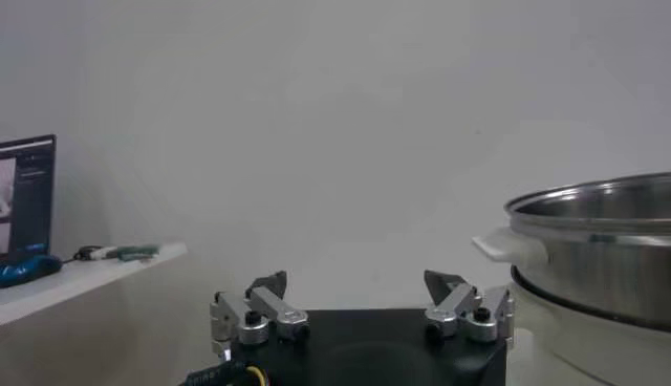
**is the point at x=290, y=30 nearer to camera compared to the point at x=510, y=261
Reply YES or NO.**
NO.

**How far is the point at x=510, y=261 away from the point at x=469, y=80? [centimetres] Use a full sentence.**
The actual distance between the point at x=510, y=261 and the point at x=469, y=80 is close to 45.9 centimetres.

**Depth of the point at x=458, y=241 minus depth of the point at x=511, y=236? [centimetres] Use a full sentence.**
Behind the point at x=511, y=236, at a greater camera distance, sits the point at x=458, y=241, by 35.3 centimetres.

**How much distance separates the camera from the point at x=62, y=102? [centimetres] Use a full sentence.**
The point at x=62, y=102 has a depth from the camera of 74.0 centimetres.

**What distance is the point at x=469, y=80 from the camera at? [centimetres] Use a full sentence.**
Seen from the camera, the point at x=469, y=80 lies at a depth of 64.9 centimetres.

